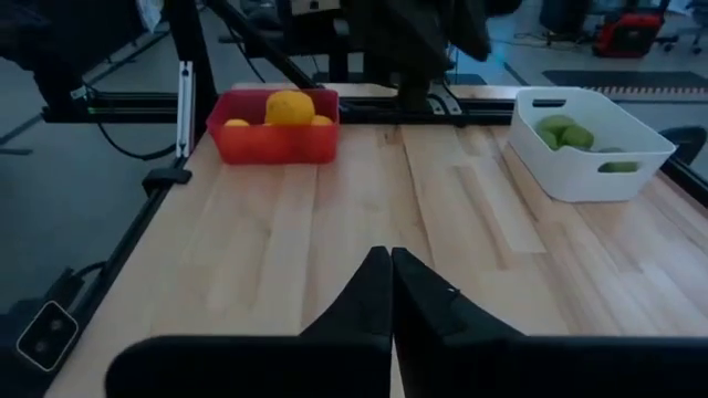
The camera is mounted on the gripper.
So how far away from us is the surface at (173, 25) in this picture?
52.3 centimeters
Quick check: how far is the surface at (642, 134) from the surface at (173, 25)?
67.9 centimeters
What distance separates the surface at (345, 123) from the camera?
63.7 centimeters
